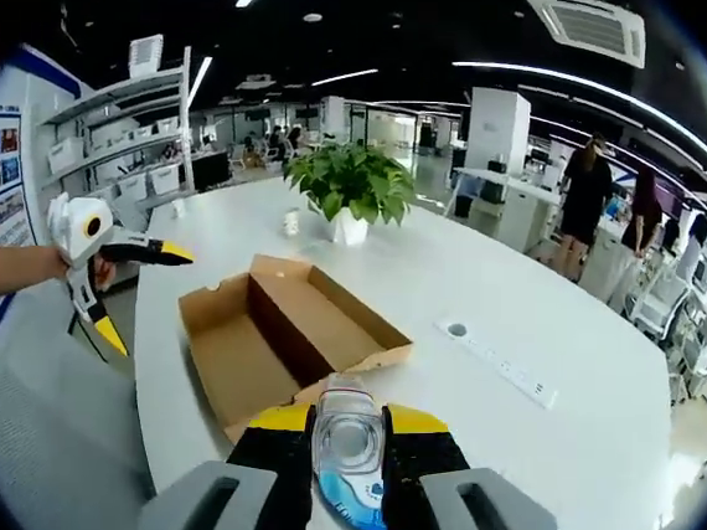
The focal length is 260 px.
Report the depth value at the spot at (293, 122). about 5.89 m
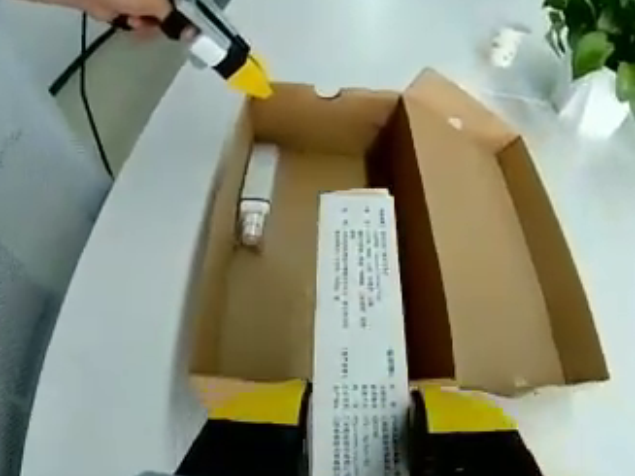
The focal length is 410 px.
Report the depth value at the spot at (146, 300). about 0.33 m
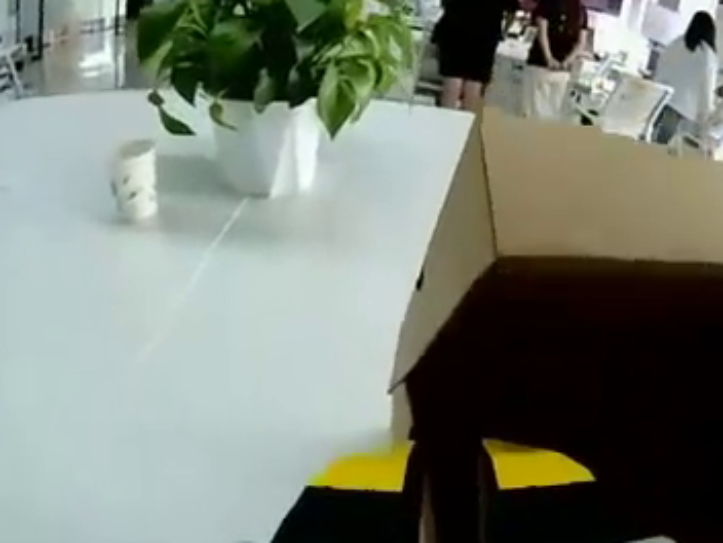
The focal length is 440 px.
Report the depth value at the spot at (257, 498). about 0.24 m
